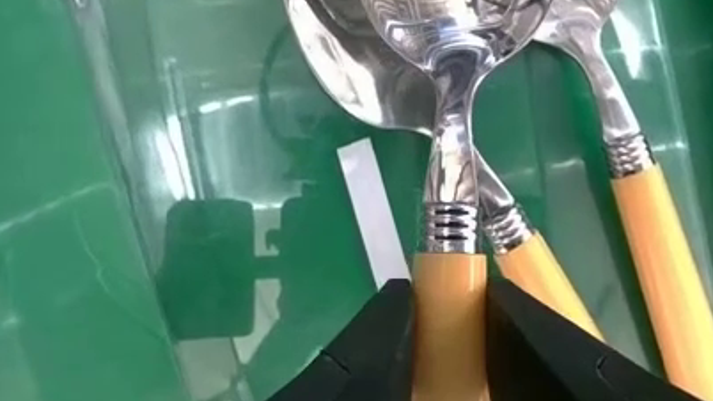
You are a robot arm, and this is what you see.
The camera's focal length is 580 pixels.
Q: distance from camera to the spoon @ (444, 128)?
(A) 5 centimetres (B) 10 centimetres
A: B
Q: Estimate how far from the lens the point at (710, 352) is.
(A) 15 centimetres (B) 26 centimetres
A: A
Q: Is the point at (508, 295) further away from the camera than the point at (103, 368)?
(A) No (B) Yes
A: A
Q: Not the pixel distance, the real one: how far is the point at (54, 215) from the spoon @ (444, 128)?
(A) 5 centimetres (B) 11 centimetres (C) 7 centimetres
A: B
